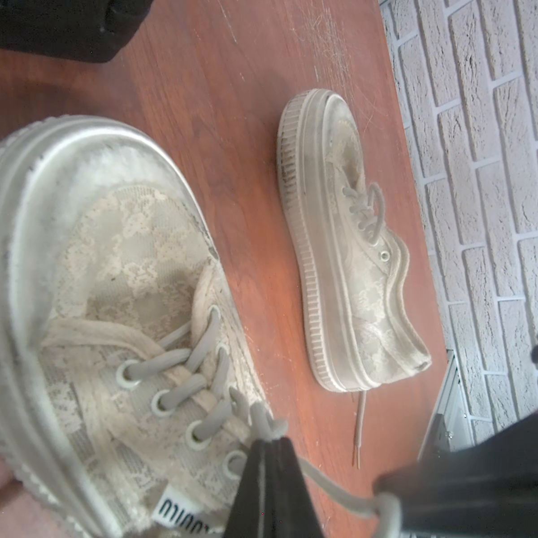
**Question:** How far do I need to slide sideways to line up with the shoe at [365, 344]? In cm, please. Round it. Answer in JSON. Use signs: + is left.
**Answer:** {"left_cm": -7}

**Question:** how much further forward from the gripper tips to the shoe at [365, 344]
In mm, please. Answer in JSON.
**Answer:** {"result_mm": 127}

